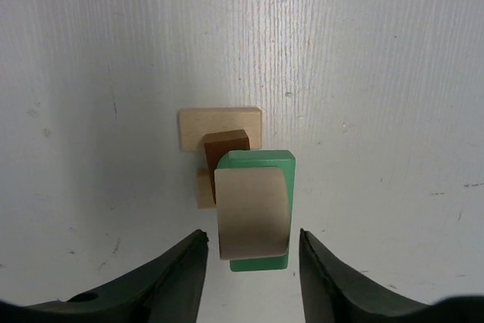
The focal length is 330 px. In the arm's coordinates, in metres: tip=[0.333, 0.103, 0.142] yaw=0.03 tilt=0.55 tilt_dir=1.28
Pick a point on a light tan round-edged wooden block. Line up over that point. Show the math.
Light tan round-edged wooden block: pixel (253, 213)
Spot straight below the gripper: (252, 237)
Error right in the image ≈ 0.000 m
Error up in the image ≈ 0.014 m
Image right, in the arm's axes = (cos(yaw), sin(yaw)) = (cos(0.03), sin(0.03)) = (1.000, 0.030)
Image up, in the arm's axes = (-sin(yaw), cos(yaw)) = (-0.030, 1.000)
Move = error right × image right + error up × image up = 0.000 × (1.000, 0.030) + 0.014 × (-0.030, 1.000) = (0.000, 0.014) m
New position = tip + move = (0.333, 0.103) + (0.000, 0.014) = (0.333, 0.117) m
Length of the move = √(0.000² + 0.014²) = 0.014 m
Lined up to begin with (within 0.02 m)? 0.014 < 0.02, so yes
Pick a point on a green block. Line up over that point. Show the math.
Green block: pixel (281, 159)
Spot straight below the gripper: (252, 237)
Error right in the image ≈ 0.014 m
Error up in the image ≈ 0.034 m
Image right, in the arm's axes = (cos(yaw), sin(yaw)) = (cos(0.03), sin(0.03)) = (1.000, 0.030)
Image up, in the arm's axes = (-sin(yaw), cos(yaw)) = (-0.030, 1.000)
Move = error right × image right + error up × image up = 0.014 × (1.000, 0.030) + 0.034 × (-0.030, 1.000) = (0.013, 0.034) m
New position = tip + move = (0.333, 0.103) + (0.013, 0.034) = (0.346, 0.137) m
Length of the move = √(0.013² + 0.034²) = 0.036 m
Lined up to begin with (within 0.02 m)? 0.036 ≥ 0.02, so no
